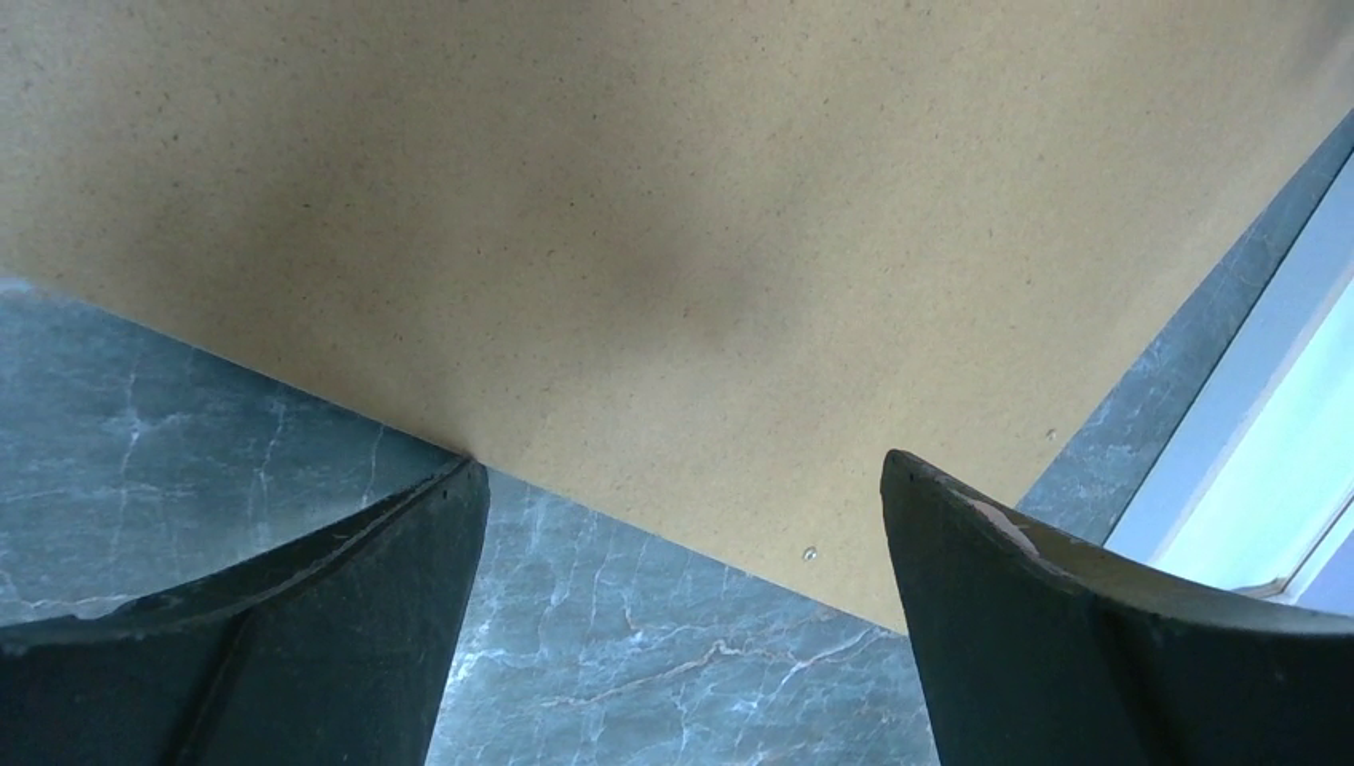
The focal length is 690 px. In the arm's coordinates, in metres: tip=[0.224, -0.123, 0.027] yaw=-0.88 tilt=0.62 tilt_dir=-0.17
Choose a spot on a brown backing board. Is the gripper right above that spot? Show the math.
Brown backing board: at (688, 248)
Where the gripper would land: (636, 425)
Gap right in the image: about 0.013 m
Gap up in the image: about 0.042 m
Image right, in the arm's axes = (cos(yaw), sin(yaw)) = (cos(-0.88), sin(-0.88)) = (0.637, -0.771)
Image up, in the arm's axes = (-sin(yaw), cos(yaw)) = (0.771, 0.637)
Move = gap right * image right + gap up * image up = 0.013 * (0.637, -0.771) + 0.042 * (0.771, 0.637) = (0.041, 0.017) m
New position = tip + move = (0.224, -0.123) + (0.041, 0.017) = (0.265, -0.106) m
Distance to move = sqrt(0.041^2 + 0.017^2) = 0.044 m
Lined up (within 0.02 m)? 0.044 >= 0.02, so no
